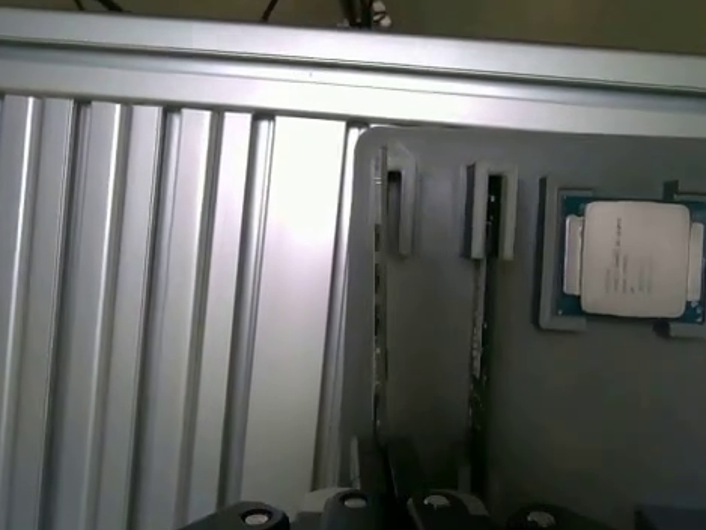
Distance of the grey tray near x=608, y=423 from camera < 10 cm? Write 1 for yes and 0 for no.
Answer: 0
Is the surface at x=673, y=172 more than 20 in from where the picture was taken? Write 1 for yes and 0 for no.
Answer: 0
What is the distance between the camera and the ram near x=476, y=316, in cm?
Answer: Roughly 23.6 cm.
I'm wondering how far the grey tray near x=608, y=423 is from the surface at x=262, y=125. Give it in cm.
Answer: Roughly 18.5 cm.
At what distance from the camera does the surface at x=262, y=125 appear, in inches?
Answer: Roughly 9.7 in.
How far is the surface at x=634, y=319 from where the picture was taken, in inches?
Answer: Roughly 9.3 in.
